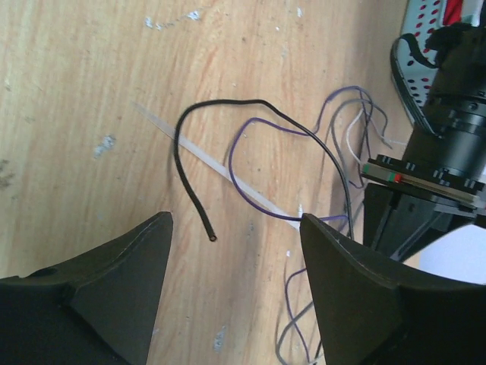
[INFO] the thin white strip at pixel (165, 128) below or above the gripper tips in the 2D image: Above.
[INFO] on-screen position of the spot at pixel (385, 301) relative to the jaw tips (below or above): Below.
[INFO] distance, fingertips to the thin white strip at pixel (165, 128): 58 millimetres.
